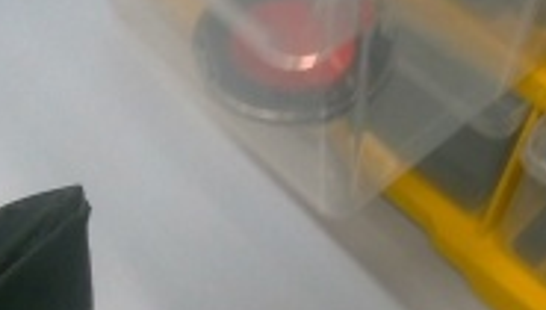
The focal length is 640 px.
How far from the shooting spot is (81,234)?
0.09 m

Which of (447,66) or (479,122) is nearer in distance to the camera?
(447,66)

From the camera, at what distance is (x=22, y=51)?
1.281 feet

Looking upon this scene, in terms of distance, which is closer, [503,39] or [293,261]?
[503,39]

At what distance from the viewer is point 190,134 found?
346mm

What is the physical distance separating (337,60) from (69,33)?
31.6 cm

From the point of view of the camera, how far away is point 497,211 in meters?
0.25

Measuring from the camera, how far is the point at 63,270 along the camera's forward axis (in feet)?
0.27

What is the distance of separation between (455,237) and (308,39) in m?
0.19

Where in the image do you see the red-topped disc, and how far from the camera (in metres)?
[296, 48], 0.114 metres

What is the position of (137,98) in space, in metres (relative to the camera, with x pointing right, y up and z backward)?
(-0.075, 0.031, -0.364)

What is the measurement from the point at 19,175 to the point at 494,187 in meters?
0.23

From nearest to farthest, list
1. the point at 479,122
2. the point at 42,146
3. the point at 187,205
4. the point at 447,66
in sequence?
the point at 447,66 → the point at 479,122 → the point at 187,205 → the point at 42,146

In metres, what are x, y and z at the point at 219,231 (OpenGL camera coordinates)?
(-0.025, -0.037, -0.307)

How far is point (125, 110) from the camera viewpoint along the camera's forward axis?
35.8cm

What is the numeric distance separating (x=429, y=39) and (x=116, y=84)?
265 millimetres

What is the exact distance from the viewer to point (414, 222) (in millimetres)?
307

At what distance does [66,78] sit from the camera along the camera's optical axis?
0.38 metres
